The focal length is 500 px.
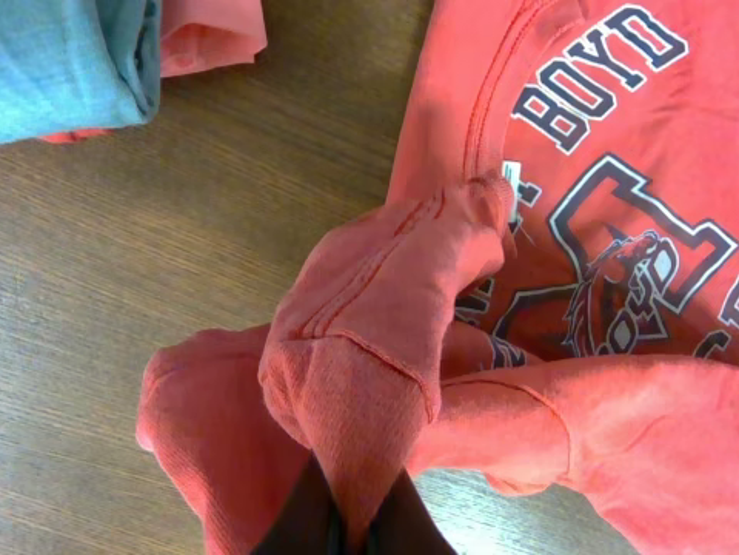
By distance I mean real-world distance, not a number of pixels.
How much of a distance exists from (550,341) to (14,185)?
0.279 meters

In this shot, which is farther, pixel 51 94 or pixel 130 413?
pixel 130 413

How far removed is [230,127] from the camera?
246 mm

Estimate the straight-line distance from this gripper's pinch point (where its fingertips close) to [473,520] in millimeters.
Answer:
244

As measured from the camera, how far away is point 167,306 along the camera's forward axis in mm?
254

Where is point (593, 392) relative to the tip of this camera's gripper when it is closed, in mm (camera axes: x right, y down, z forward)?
(96, 14, 114)

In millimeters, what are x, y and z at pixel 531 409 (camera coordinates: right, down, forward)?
(64, 52, 197)

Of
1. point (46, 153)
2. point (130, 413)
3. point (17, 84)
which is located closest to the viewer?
point (17, 84)

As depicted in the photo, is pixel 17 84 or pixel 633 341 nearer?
pixel 17 84

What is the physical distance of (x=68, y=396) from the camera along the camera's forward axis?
0.253m

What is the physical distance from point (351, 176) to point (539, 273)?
0.363 ft

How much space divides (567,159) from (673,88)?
0.225 feet

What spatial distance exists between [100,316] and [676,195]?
1.017 ft

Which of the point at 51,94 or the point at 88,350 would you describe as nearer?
the point at 51,94

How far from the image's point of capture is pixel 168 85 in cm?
23.9

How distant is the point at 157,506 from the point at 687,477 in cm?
26.9

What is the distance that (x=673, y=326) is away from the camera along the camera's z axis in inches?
11.02

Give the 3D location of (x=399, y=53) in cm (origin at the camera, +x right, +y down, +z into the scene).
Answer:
(1.5, -11.4, 25.4)

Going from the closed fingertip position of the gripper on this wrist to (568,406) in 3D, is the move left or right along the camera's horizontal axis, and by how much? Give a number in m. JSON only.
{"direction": "right", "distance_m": 0.084}

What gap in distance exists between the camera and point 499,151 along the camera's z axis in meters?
0.245

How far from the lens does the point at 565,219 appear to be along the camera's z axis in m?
0.264

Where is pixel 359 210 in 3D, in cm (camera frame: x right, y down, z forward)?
(-0.5, -3.5, 26.2)

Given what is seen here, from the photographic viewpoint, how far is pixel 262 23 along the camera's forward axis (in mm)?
216

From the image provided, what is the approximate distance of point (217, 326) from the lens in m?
0.259

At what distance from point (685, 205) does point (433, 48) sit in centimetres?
16.2

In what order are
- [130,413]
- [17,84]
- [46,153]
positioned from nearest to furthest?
[17,84] < [46,153] < [130,413]

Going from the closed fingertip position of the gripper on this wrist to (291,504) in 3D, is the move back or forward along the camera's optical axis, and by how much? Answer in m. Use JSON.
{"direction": "back", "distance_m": 0.029}
